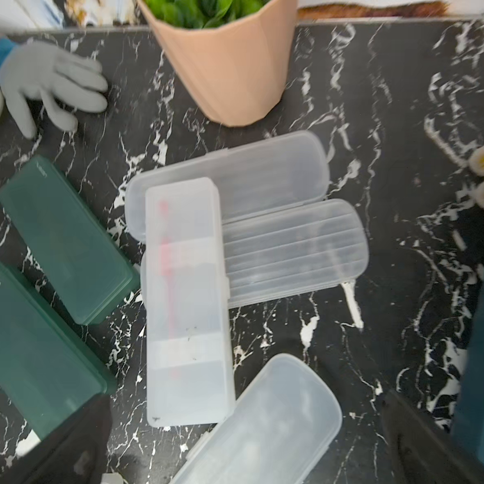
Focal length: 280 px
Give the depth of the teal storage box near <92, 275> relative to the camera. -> about 10.7 inches
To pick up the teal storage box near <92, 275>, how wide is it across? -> about 2.8 inches
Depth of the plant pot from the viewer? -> about 9.1 inches
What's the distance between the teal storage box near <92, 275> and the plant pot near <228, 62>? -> about 8.8 inches
